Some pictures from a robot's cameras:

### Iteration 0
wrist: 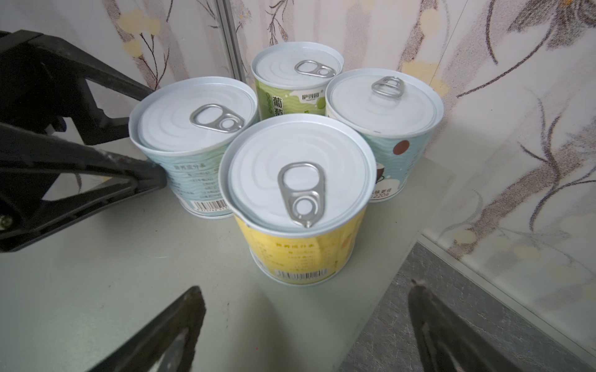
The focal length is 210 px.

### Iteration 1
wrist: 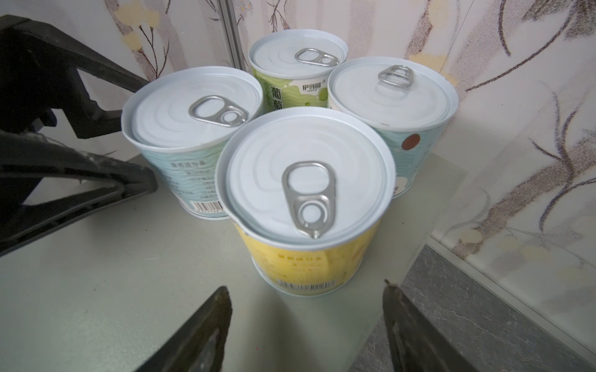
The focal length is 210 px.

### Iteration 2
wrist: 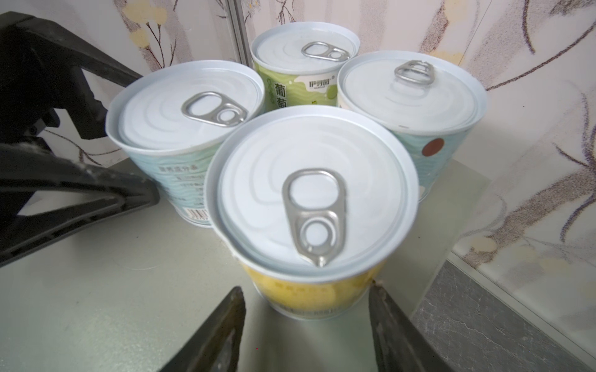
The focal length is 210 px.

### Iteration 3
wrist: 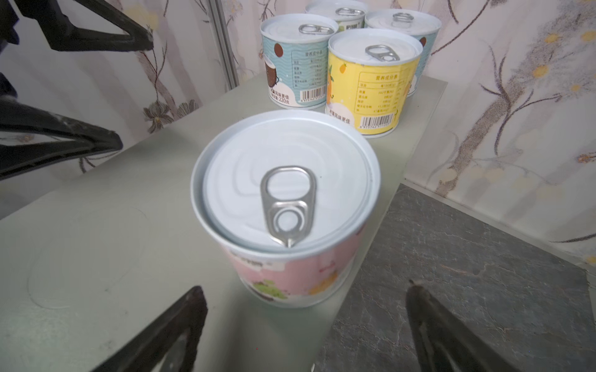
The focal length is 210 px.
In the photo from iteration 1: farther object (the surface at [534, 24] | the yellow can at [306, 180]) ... The surface at [534, 24].
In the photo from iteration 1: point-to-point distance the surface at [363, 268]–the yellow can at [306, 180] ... 7.0 centimetres.
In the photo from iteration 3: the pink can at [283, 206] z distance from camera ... 7.8 centimetres.
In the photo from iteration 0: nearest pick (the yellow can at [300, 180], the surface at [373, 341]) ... The yellow can at [300, 180].
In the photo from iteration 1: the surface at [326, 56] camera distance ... 15.8 centimetres.
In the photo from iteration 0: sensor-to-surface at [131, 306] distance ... 12.1 centimetres.
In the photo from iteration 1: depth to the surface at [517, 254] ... 41.4 centimetres.
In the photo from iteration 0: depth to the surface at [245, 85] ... 14.9 centimetres.
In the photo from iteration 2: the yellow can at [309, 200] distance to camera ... 7.3 centimetres.
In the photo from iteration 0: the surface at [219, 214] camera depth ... 15.6 centimetres.
